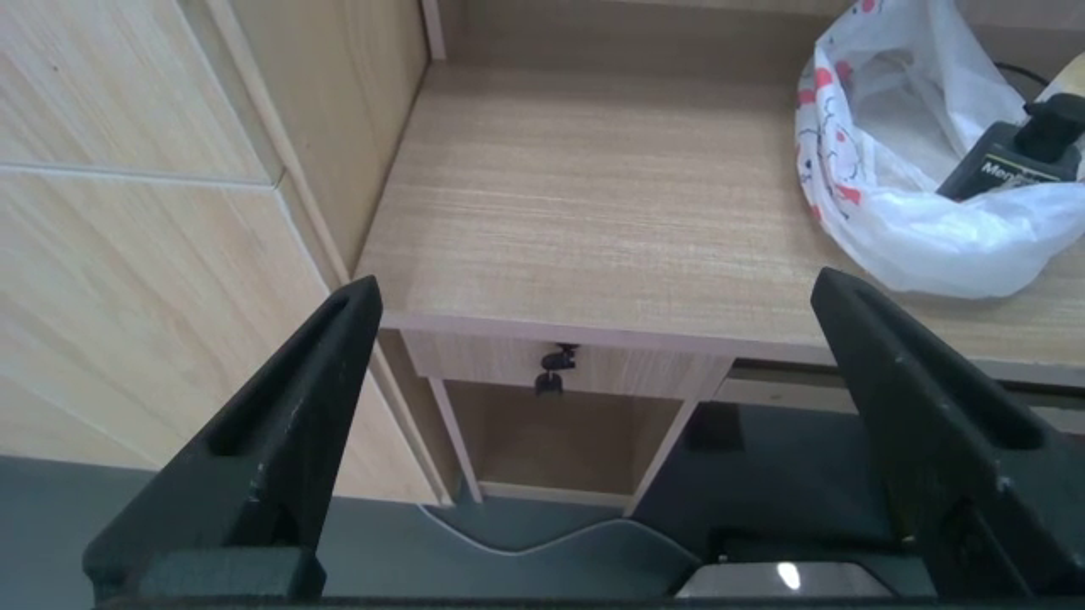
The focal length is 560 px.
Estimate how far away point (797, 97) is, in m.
0.580
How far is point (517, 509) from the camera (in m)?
1.015
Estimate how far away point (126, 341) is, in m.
0.529
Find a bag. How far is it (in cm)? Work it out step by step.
Pixel: (916, 153)
Endpoints: (825, 32), (1019, 289)
Size in pixels = sqrt((1019 - 825)^2 + (289 - 32)^2) = 322 px
Real size ≈ 27.6 cm
Depth = focal length * real size / size in pixels = 560 * 27.6 / 322 = 48.0 cm
